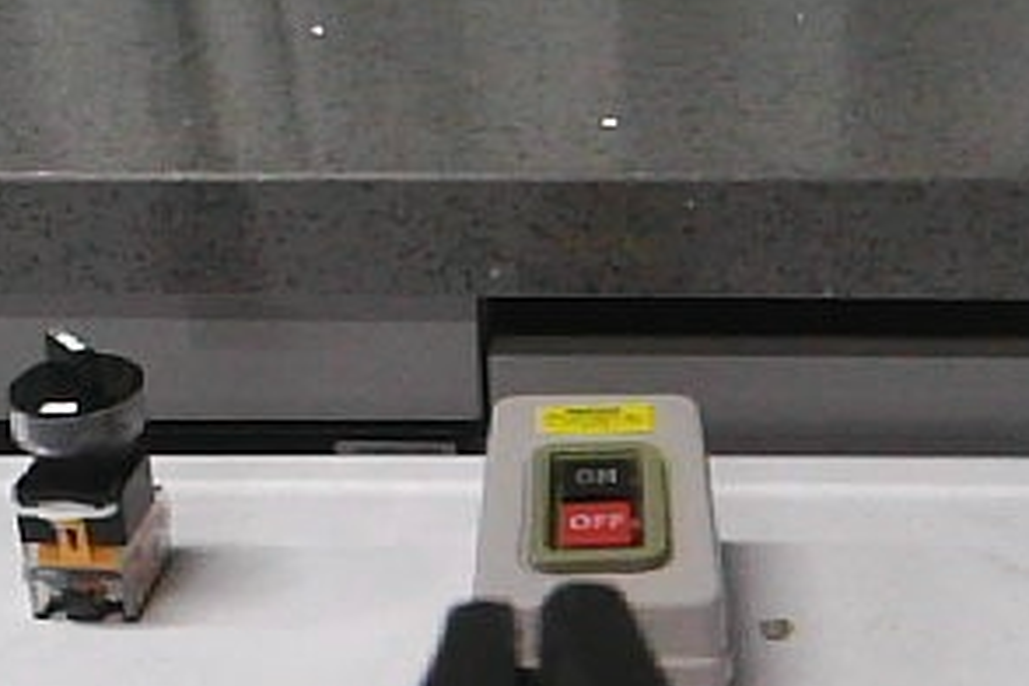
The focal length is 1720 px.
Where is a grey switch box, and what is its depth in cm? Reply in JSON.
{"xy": [600, 495], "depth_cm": 41.7}
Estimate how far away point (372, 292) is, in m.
0.51
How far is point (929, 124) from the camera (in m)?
0.54
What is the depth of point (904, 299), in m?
0.52
